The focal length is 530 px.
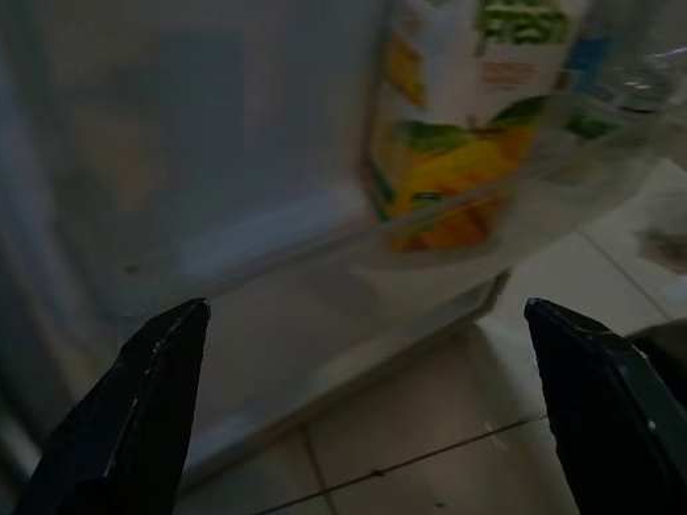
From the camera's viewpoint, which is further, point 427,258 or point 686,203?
point 686,203

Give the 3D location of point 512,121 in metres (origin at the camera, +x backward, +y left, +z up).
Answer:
(-0.273, -0.087, 0.070)

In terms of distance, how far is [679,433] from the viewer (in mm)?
68

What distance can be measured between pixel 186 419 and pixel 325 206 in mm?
260

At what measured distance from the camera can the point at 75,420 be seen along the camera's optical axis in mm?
70

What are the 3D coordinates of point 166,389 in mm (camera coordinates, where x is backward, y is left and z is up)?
(-82, 28, -21)

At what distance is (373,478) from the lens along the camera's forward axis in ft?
2.031

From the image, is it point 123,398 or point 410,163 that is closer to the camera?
point 123,398

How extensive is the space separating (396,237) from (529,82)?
0.109m

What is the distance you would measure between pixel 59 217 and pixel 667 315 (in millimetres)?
853

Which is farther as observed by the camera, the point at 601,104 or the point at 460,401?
the point at 460,401

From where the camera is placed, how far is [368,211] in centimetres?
34.2

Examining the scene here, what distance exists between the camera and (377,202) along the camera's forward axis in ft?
1.072

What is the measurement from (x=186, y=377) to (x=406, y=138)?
21.0 centimetres

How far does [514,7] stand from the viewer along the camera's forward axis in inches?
9.08

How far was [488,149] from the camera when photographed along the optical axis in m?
0.283

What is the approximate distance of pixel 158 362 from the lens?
8.1 cm

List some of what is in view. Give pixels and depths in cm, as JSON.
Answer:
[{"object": "juice carton", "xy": [468, 81], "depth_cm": 24.8}]
